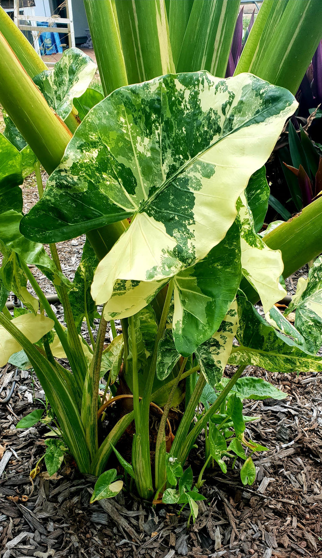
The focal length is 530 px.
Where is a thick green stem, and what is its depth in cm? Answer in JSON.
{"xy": [144, 417], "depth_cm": 88.1}
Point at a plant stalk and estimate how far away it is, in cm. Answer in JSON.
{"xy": [93, 392], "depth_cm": 92.9}
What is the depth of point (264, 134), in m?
0.59
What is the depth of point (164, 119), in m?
0.63
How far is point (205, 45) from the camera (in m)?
0.84
